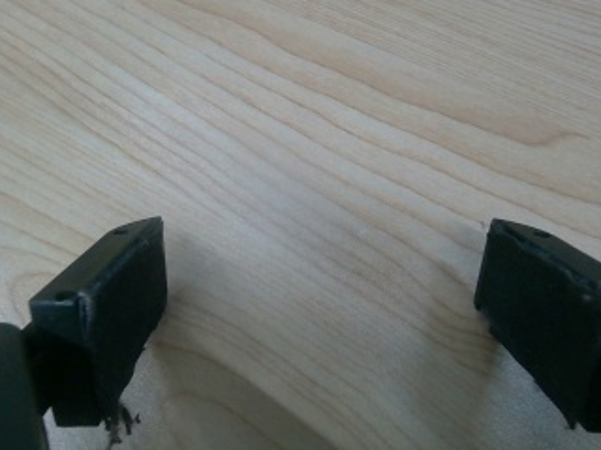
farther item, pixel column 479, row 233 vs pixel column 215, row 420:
pixel column 479, row 233
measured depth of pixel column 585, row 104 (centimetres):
13.7
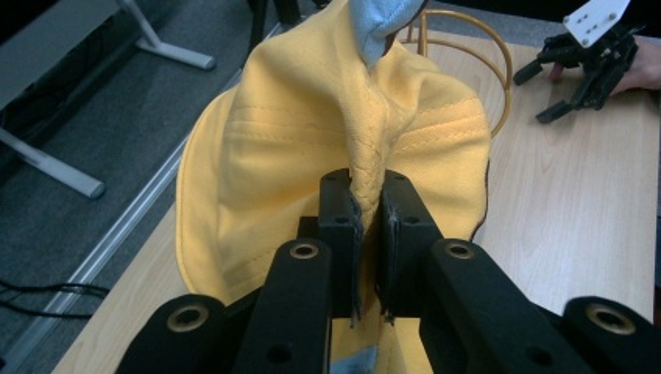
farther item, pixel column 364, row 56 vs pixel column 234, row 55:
pixel column 234, row 55
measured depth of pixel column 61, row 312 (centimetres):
109.7
